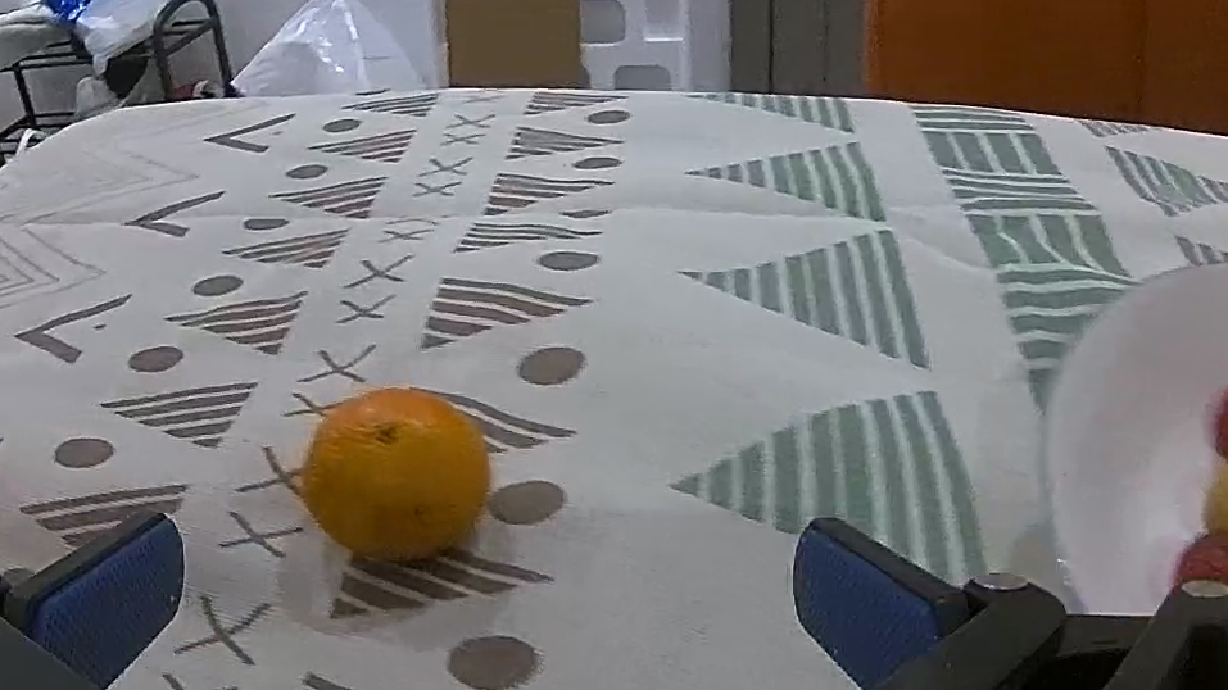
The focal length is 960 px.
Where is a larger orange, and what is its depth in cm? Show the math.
Pixel: (399, 489)
Opposite edges: (297, 475), (492, 475)
Size in pixels = 492 - 297 = 195 px
Real size ≈ 4.4 cm
Distance from the camera = focal length * real size / size in pixels = 960 * 4.4 / 195 = 21.7 cm
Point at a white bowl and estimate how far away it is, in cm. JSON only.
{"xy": [1150, 371], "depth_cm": 19.6}
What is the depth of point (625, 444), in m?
0.237
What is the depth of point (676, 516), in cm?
21.5
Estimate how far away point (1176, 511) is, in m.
0.180
